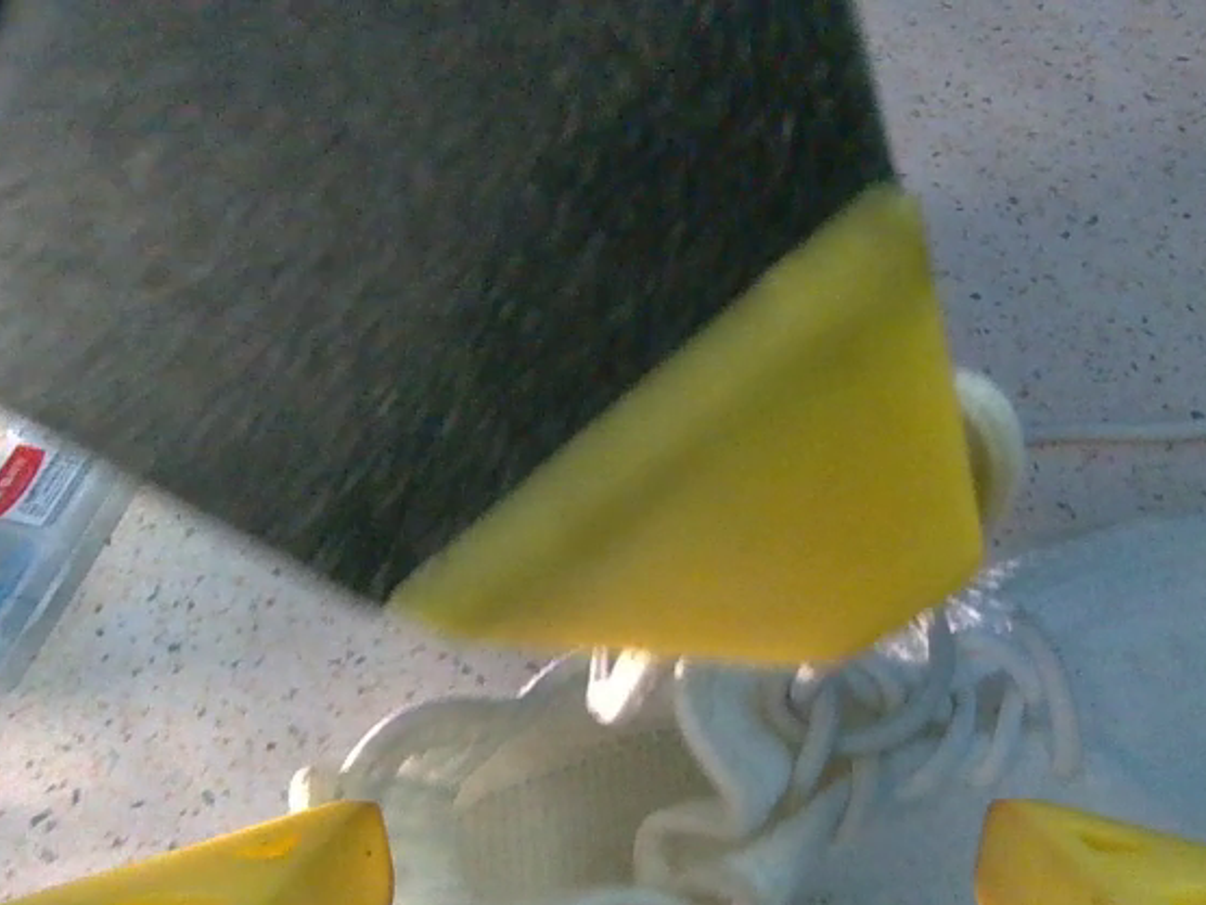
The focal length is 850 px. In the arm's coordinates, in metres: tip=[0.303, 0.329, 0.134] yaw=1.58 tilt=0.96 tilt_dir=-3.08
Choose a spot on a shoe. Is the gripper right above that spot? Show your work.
Shoe: pixel (669, 847)
Spot straight below the gripper: (681, 845)
Gap right in the picture ≈ -0.007 m
Gap up in the picture ≈ 0.009 m
Picture right, in the arm's axes = (cos(yaw), sin(yaw)) = (cos(1.58), sin(1.58)) = (-0.009, 1.000)
Picture up, in the arm's axes = (-sin(yaw), cos(yaw)) = (-1.000, -0.009)
Move = gap right * picture right + gap up * picture up = -0.007 * (-0.009, 1.000) + 0.009 * (-1.000, -0.009) = (-0.009, -0.007) m
Goal = tip + move = (0.303, 0.329) + (-0.009, -0.007) = (0.294, 0.322) m
Distance to move = sqrt((-0.009)^2 + (-0.007)^2) = 0.011 m
Lined up (within 0.02 m)? 0.011 < 0.02, so yes
